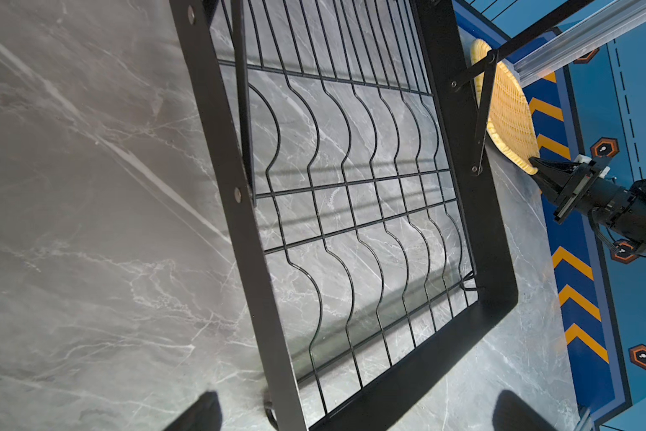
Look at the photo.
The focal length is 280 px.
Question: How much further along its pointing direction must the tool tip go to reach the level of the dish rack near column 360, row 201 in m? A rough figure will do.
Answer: 0.20 m

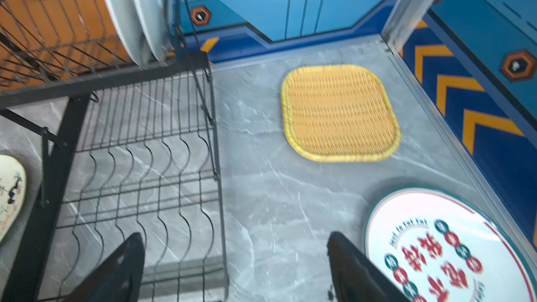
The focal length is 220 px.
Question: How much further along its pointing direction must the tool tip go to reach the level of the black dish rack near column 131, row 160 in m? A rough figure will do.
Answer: 0.29 m

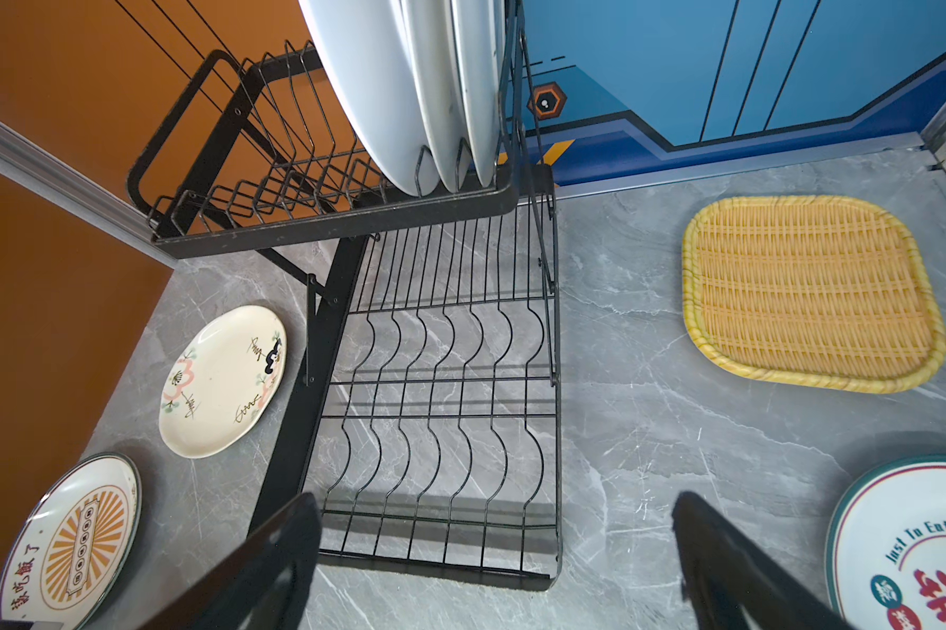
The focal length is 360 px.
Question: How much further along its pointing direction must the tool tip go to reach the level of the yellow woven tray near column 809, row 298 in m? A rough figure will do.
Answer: 0.27 m

